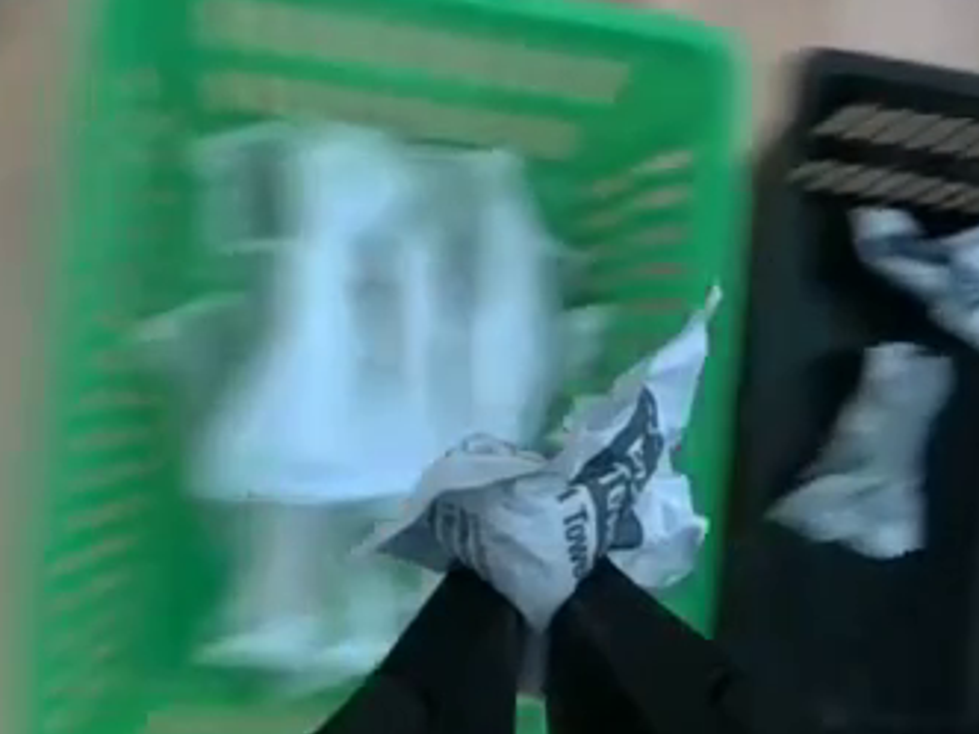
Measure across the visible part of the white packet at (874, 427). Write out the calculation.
Real size ≈ 4.8 cm
Edge pixels: (843, 540), (897, 344)
Apparent size = √((897 − 843)² + (540 − 344)²) = 203 px
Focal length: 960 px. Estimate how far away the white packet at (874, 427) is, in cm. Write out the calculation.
Depth = focal length × real size / apparent size = 960 × 4.8 / 203 = 22.7 cm
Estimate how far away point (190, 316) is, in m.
0.19
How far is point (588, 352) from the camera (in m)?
0.20
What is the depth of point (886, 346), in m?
0.23
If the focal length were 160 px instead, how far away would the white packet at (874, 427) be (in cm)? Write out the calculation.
Depth = focal length × real size / apparent size = 160 × 4.8 / 203 = 3.8 cm
